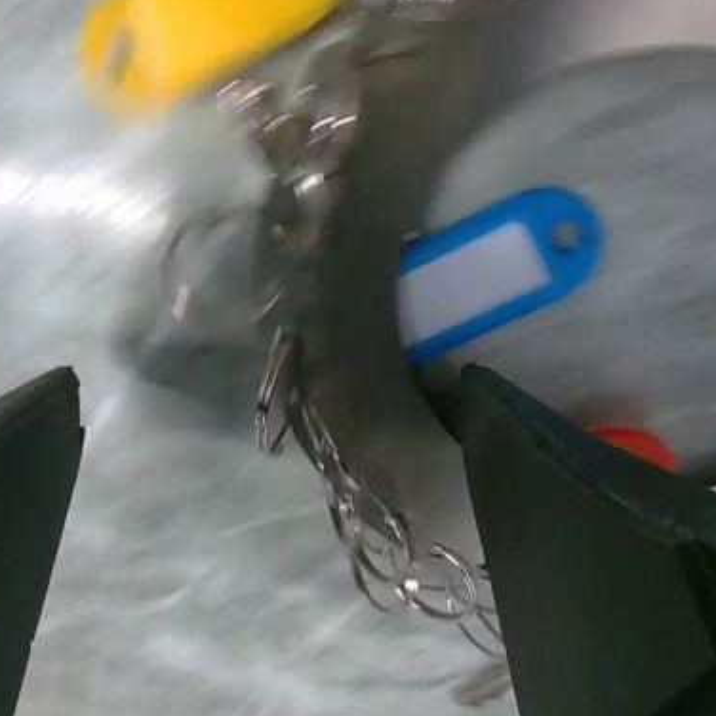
If a divider is placed between the yellow-headed key seen at 193,19 and the blue-headed key seen at 496,265, on which side of it in the image does the yellow-headed key seen at 193,19 end up, right or left?
Answer:
left
Panning which way, right or left, would be sensible if you want the yellow-headed key seen at 193,19 centred in the shot?
Answer:
left
If the photo is trimmed a little at a time from the top, which of the blue-headed key seen at 496,265 or the yellow-headed key seen at 193,19 gets cut off first?
Answer:
the yellow-headed key
